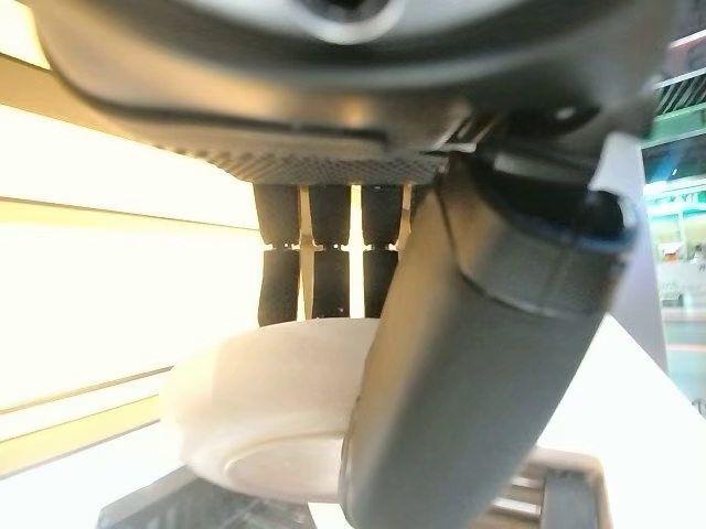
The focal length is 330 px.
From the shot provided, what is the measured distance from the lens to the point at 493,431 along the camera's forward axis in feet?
0.197

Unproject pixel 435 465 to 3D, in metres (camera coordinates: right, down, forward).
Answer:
(0.014, 0.037, 0.067)

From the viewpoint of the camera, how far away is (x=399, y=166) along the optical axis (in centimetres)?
6.9

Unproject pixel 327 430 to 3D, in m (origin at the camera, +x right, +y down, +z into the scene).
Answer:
(-0.010, 0.038, 0.086)

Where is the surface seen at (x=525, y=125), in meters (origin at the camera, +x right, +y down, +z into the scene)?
(0.023, -0.022, 0.048)

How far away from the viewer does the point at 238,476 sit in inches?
4.76

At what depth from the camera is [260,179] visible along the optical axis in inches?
3.15

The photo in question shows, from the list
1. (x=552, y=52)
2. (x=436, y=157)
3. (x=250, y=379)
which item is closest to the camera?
(x=552, y=52)

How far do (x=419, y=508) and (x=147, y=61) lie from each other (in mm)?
96

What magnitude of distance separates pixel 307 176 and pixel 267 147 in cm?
2.3

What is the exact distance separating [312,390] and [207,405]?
0.035 m

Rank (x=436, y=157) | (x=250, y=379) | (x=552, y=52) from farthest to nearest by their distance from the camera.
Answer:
(x=250, y=379) > (x=436, y=157) > (x=552, y=52)

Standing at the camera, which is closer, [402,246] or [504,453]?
[504,453]

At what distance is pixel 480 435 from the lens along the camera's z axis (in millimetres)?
61

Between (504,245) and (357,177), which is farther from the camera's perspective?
(357,177)

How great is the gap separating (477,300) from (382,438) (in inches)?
1.45

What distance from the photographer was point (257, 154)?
6.2 centimetres

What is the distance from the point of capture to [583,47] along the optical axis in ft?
0.126

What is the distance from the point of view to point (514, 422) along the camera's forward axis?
59 mm

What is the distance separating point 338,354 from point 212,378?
41mm

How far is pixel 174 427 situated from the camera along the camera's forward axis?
10.4 centimetres

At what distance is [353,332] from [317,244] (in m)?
0.050

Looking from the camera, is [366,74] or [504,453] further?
[504,453]
